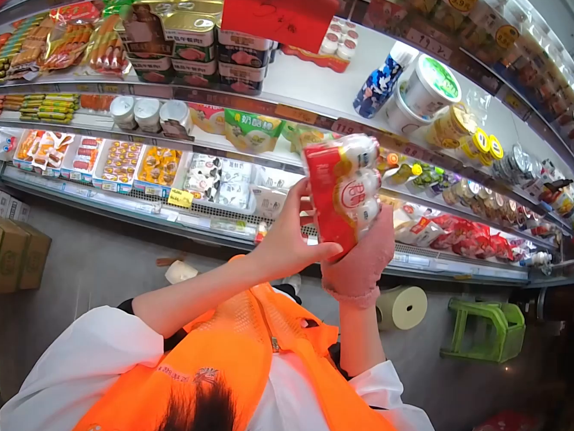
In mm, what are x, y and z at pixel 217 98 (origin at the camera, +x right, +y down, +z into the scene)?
(-144, -249, 509)

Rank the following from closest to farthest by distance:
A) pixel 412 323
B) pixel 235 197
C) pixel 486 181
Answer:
pixel 486 181 → pixel 235 197 → pixel 412 323

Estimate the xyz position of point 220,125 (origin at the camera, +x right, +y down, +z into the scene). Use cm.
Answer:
(-18.9, -26.0, 71.8)

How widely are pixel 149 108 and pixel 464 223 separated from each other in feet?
4.458

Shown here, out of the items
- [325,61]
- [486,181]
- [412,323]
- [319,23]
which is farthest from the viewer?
[412,323]

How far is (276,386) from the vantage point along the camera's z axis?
8.81 inches

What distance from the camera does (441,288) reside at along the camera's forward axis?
1.526 metres

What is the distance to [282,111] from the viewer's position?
0.537 m

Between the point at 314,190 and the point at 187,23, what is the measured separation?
13.76 inches

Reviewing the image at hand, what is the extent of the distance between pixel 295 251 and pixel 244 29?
1.018 ft

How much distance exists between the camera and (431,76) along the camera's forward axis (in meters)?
0.406

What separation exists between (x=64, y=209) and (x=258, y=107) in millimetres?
1098

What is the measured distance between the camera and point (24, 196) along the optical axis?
0.818 meters

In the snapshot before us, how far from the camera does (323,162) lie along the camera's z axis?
0.916 ft

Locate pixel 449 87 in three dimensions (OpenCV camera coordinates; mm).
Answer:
(338, -248, 415)

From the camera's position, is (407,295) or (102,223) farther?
(407,295)

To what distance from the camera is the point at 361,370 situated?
0.350 metres

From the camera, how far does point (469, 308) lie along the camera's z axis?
1351mm

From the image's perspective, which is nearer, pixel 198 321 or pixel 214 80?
pixel 198 321

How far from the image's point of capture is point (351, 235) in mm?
346

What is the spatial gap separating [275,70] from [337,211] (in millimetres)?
411

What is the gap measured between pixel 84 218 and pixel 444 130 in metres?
1.450

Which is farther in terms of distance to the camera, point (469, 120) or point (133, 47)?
point (469, 120)
